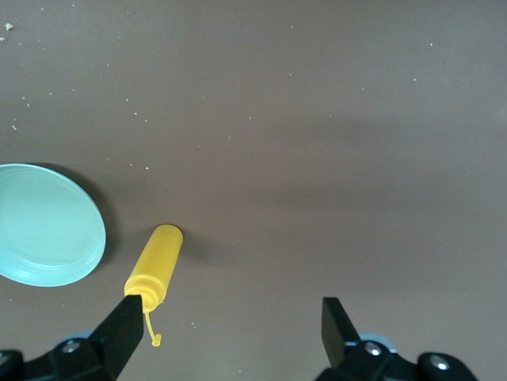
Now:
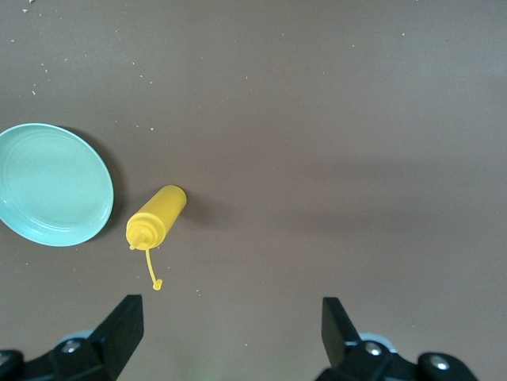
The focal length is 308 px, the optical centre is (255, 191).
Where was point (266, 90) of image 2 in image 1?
[270, 131]
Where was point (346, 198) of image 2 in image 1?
[346, 238]
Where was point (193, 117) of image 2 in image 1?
[192, 157]
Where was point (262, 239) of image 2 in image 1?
[260, 276]
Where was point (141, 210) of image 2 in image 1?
[138, 269]
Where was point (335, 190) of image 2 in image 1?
[336, 230]
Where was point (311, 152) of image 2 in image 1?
[314, 193]
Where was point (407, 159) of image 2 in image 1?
[409, 201]
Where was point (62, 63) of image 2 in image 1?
[46, 97]
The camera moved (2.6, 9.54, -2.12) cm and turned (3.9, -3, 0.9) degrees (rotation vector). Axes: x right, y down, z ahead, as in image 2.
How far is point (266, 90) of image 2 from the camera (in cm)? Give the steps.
In image 1: (270, 131)
Lens distortion: small
With the camera's turn undone = (270, 131) rotated by (-3.9, 3, -0.9) degrees = (285, 152)
Parallax in y = 152 - 90 = 62 px
Pixels from centre = 152 - 191 = -39 px
Depth = (focal length * move down - pixels from centre * move ahead) / parallax = (308 * 9.54 - (-39) * (-2.12)) / 62 = (2938.32 - 82.68) / 62 = 2855.64 / 62 = 46.1 cm
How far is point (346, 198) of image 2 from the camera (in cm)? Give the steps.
In image 1: (346, 238)
Lens distortion: small
With the camera's turn undone = (346, 238) rotated by (-3.9, 3, -0.9) degrees = (366, 259)
Parallax in y = 259 - 198 = 61 px
Pixels from centre = 259 - 191 = 68 px
Depth = (focal length * move down - pixels from centre * move ahead) / parallax = (308 * 9.54 - 68 * (-2.12)) / 61 = (2938.32 - (-144.16)) / 61 = 3082.48 / 61 = 50.5 cm
